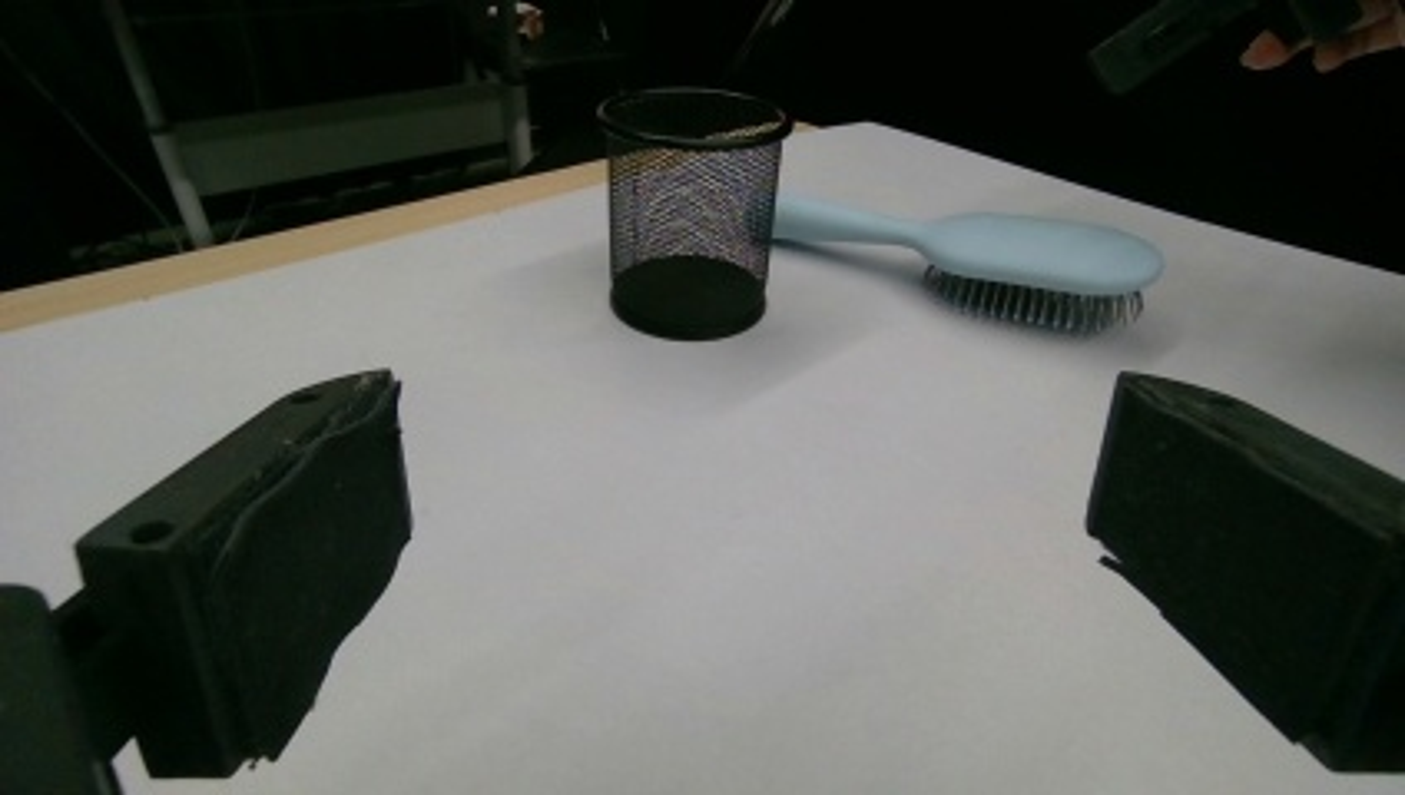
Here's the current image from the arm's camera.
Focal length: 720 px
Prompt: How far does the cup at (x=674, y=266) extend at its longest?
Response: Approx. 0.128m

